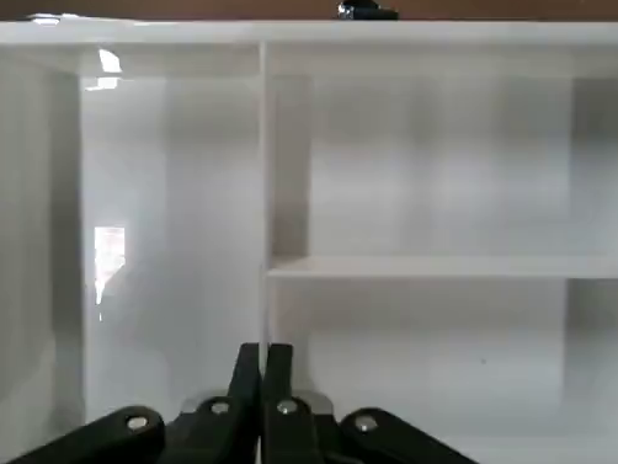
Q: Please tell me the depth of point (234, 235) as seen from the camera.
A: 17.7 centimeters
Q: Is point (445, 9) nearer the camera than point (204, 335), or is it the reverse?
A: point (204, 335)
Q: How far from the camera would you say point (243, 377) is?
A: 12.9 centimeters
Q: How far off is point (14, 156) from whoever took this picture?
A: 16.5 centimeters
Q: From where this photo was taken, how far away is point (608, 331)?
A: 17.1 centimeters
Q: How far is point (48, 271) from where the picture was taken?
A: 17.8 centimeters
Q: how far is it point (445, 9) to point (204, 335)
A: 23.9 centimeters
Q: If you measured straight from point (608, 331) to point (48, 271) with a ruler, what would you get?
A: 20.5 centimeters
